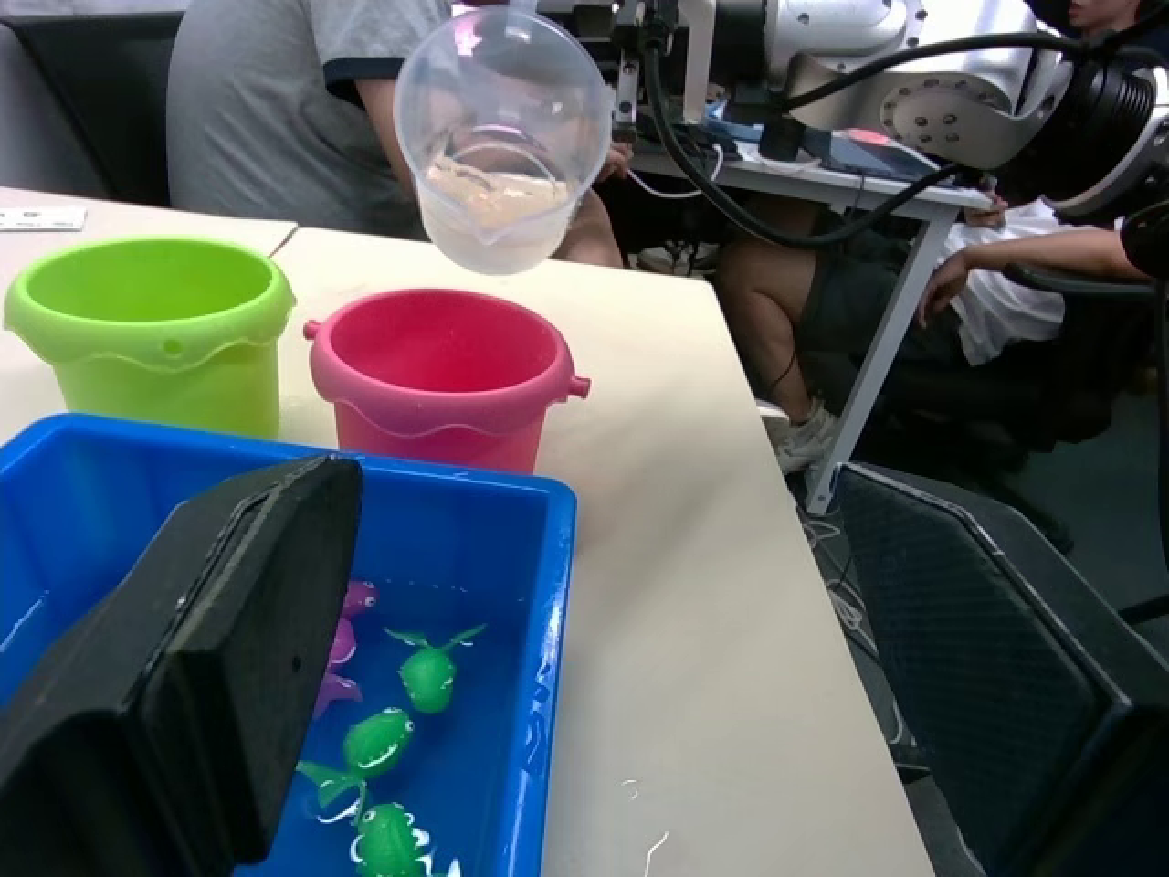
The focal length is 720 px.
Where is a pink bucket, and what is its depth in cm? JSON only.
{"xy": [441, 375], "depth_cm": 38.3}
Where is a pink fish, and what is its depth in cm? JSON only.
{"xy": [362, 594], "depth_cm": 27.9}
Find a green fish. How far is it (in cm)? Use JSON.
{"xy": [375, 744], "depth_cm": 22.6}
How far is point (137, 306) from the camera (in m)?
0.371
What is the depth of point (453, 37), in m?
0.292
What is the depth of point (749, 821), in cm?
25.1
